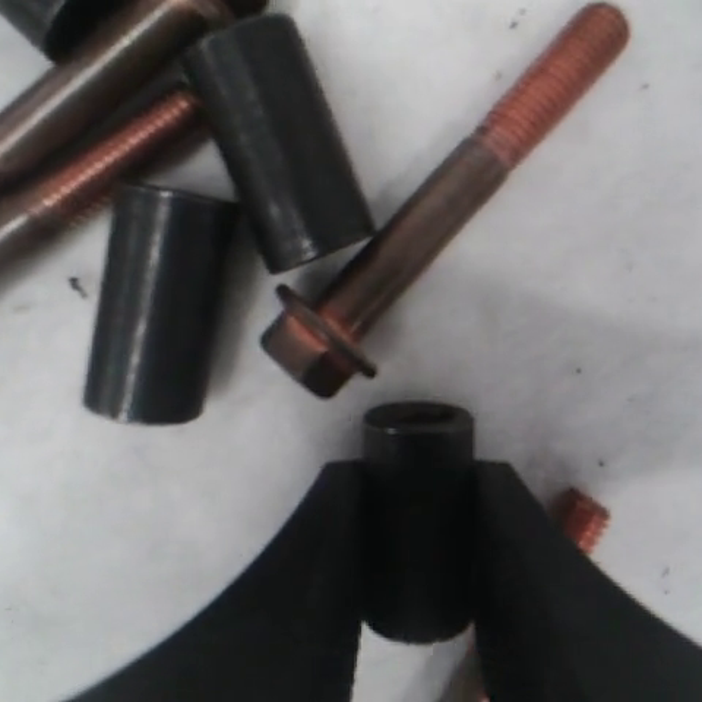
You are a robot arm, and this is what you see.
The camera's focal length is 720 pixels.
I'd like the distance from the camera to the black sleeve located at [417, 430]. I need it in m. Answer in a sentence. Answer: The distance between the lens and the black sleeve located at [417, 430] is 0.104 metres.
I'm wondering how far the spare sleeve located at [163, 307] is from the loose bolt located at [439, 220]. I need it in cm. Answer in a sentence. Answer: The Euclidean distance from the loose bolt located at [439, 220] to the spare sleeve located at [163, 307] measures 4.3 centimetres.
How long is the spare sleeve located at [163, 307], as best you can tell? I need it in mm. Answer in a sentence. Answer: Along its longest axis, the spare sleeve located at [163, 307] measures 34 millimetres.
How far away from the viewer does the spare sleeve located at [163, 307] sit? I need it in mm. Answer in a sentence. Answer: The range from the camera to the spare sleeve located at [163, 307] is 103 millimetres.
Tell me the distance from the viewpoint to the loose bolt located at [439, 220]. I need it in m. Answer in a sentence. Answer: The loose bolt located at [439, 220] lies at roughly 0.112 metres from the camera.
